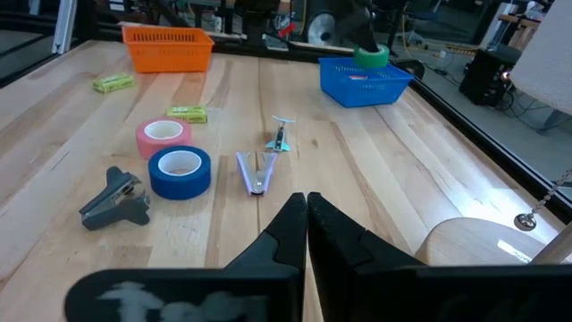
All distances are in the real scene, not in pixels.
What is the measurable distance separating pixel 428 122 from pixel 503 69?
3069 millimetres

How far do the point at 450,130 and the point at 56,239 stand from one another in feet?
1.813

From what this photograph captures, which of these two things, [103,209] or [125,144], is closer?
[103,209]

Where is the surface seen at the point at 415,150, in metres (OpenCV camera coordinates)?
(0.193, -0.014, 0.426)

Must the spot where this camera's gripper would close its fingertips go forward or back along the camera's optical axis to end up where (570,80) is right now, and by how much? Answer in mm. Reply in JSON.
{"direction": "forward", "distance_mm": 23}

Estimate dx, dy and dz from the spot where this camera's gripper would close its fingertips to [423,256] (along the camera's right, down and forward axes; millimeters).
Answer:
(106, 62, 132)

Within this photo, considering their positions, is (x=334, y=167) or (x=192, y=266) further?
(x=334, y=167)

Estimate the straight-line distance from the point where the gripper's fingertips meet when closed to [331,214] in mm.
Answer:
24

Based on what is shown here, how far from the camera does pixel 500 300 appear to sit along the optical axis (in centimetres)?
3.6

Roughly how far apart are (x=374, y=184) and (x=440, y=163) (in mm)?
130

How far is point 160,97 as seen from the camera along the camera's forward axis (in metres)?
0.458

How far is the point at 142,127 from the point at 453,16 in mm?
4607

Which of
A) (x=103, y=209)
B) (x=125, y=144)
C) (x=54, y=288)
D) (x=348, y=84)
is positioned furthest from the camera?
(x=348, y=84)

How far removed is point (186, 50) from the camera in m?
0.527

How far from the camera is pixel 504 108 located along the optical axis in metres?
2.984

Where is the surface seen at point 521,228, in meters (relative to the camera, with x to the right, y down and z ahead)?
(0.264, 0.076, 0.319)

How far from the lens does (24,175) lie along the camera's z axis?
284mm

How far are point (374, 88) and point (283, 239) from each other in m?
0.489

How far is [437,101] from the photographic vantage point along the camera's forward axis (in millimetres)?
572

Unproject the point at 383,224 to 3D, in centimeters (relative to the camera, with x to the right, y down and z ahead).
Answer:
(10.2, 6.6, 29.6)

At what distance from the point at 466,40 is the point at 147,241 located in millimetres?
4535

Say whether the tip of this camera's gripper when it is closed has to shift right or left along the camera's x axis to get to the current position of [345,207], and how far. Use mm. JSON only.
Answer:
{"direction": "right", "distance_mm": 55}

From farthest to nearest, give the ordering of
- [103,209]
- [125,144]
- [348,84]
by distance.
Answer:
[348,84] → [125,144] → [103,209]

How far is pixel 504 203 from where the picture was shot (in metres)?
0.351

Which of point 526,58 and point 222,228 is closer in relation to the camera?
point 526,58

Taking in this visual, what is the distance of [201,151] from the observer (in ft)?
1.011

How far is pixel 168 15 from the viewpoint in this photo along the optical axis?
626 millimetres
